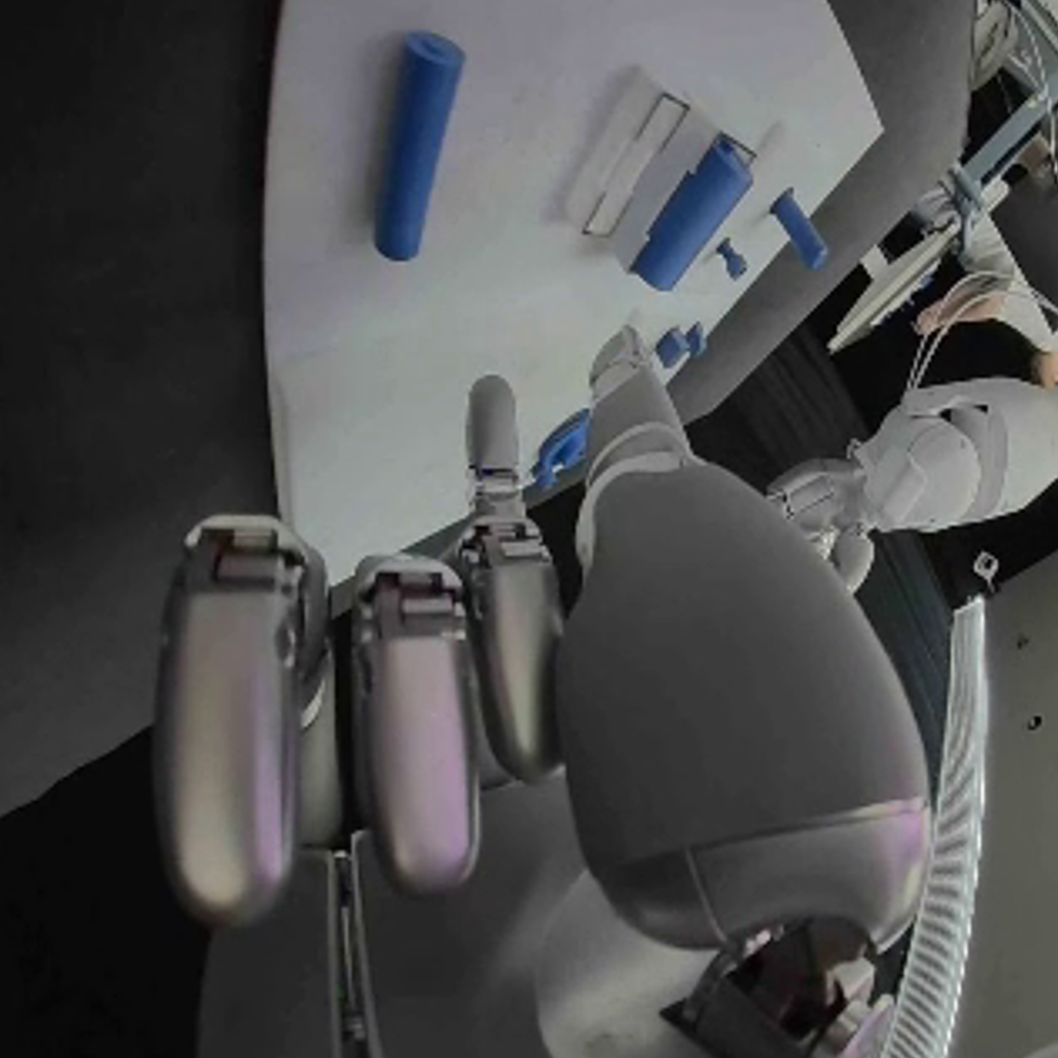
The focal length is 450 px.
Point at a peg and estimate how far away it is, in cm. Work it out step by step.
Position in the image: (420, 148)
Opposite edges: (397, 260), (435, 36)
Size in the image = √((435 − 397)² + (260 − 36)²) = 227 px
Actual size ≈ 5.1 cm
Depth = focal length × actual size / size in the image = 450 × 5.1 / 227 = 10.1 cm
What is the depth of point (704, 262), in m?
0.275
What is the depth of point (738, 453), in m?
1.305
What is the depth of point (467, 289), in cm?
17.3
